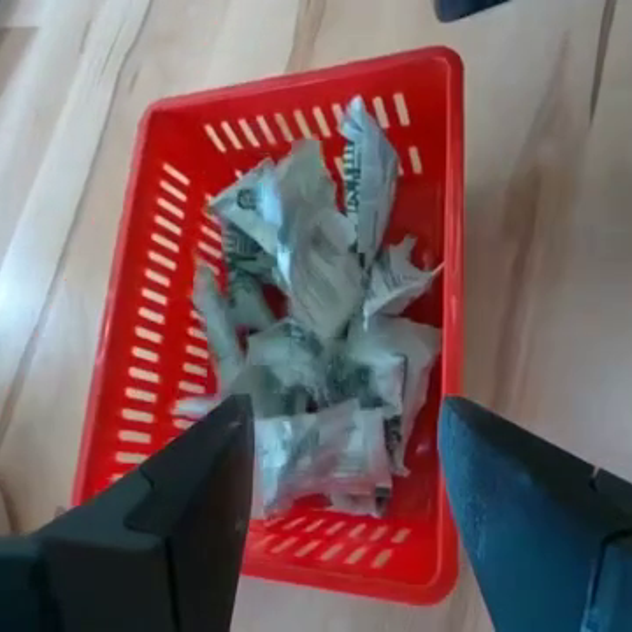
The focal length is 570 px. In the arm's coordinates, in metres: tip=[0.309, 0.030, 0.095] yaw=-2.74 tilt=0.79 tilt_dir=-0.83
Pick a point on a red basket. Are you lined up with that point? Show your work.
Red basket: at (387, 559)
Spot straight below the gripper: (413, 473)
Gap right in the picture ≈ -0.005 m
Gap up in the picture ≈ -0.026 m
Picture right, in the arm's axes = (cos(yaw), sin(yaw)) = (cos(-2.74), sin(-2.74)) = (-0.920, -0.391)
Picture up, in the arm's axes = (-sin(yaw), cos(yaw)) = (0.391, -0.920)
Move = gap right · picture right + gap up · picture up = -0.005 · (-0.920, -0.391) + (-0.026) · (0.391, -0.920) = (-0.006, 0.026) m
New position = tip + move = (0.309, 0.030) + (-0.006, 0.026) = (0.303, 0.056) m
Length of the move = √((-0.006)² + 0.026²) = 0.027 m
Lined up (within 0.02 m)? 0.027 ≥ 0.02, so no
